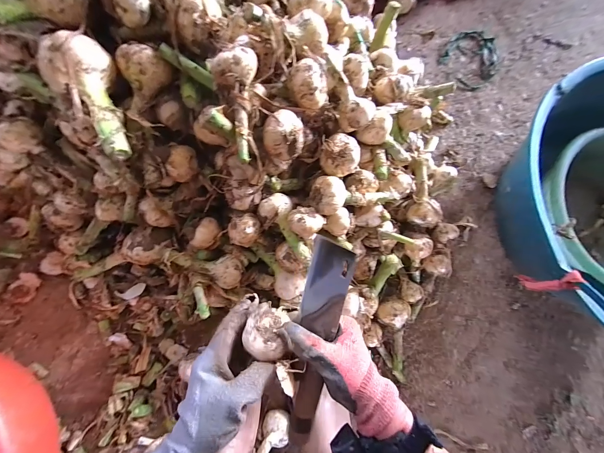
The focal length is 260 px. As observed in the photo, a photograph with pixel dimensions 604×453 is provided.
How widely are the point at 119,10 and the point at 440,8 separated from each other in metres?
0.707

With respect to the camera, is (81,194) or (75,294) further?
(75,294)

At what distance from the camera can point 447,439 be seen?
0.496 metres

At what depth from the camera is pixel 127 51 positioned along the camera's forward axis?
279 millimetres

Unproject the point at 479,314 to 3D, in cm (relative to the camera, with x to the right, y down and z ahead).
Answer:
(36.6, 18.2, 53.4)

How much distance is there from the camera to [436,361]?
512 mm

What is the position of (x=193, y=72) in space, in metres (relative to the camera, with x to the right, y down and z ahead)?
(-0.125, -0.177, 0.298)

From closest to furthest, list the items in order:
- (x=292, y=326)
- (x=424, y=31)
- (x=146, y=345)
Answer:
(x=292, y=326) < (x=146, y=345) < (x=424, y=31)

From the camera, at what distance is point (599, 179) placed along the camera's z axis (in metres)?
0.548

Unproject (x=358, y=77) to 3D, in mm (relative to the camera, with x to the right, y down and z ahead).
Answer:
(83, -221, 385)

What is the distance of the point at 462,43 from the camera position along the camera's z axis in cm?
61.0

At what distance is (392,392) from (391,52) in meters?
0.505

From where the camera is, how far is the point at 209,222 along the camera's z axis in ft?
1.256

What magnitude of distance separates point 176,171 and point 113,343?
340 millimetres

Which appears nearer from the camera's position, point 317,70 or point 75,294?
point 317,70

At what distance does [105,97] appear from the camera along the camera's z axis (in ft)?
0.909

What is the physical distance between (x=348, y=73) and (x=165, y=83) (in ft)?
0.816

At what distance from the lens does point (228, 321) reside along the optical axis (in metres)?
0.288

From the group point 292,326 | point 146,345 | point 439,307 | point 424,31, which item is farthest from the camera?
point 424,31

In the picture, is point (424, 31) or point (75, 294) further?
point (424, 31)

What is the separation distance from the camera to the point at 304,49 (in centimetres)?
31.0

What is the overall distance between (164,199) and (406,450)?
413 millimetres

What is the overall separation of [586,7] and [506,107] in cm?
36.9
